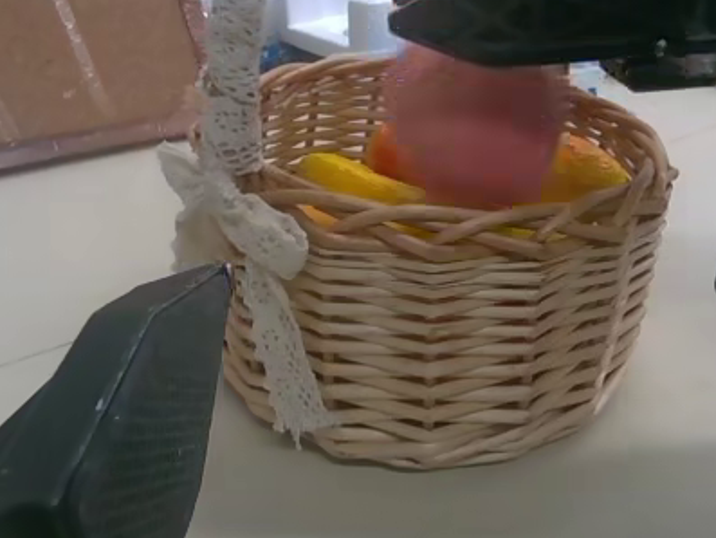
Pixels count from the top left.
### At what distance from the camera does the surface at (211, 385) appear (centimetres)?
9.6 cm

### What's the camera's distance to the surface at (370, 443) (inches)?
9.6 in

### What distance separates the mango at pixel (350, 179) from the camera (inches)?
9.3 in

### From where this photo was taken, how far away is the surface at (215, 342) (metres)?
0.098 m

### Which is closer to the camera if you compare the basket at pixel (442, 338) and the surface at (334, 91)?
the basket at pixel (442, 338)

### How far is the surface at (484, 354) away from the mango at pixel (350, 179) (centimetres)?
7.2 cm

